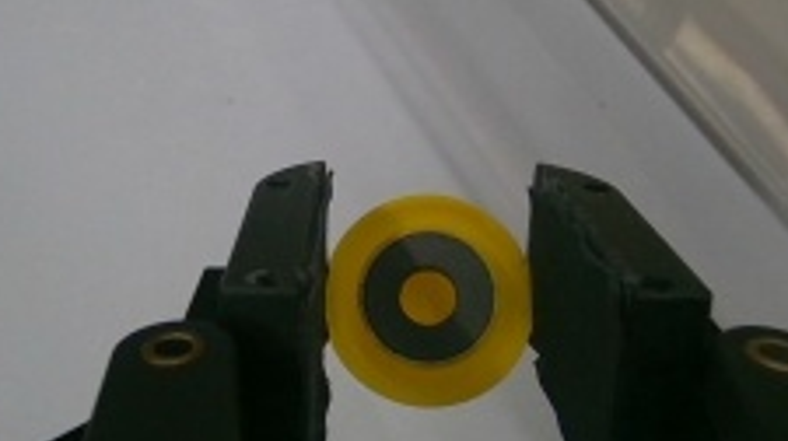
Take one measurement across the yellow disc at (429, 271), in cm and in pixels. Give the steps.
Real span ≈ 2.4 cm
Edge pixels: (429, 197), (429, 404)
Span in pixels = 404 - 197 = 207 px
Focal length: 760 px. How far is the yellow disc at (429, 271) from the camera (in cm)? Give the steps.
Depth = focal length × real span / span in pixels = 760 × 2.4 / 207 = 8.8 cm
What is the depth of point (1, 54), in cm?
24.0
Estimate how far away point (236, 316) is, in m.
0.07
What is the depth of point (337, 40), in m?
0.23
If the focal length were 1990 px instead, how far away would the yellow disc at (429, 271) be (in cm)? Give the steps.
Depth = focal length × real span / span in pixels = 1990 × 2.4 / 207 = 23.1 cm
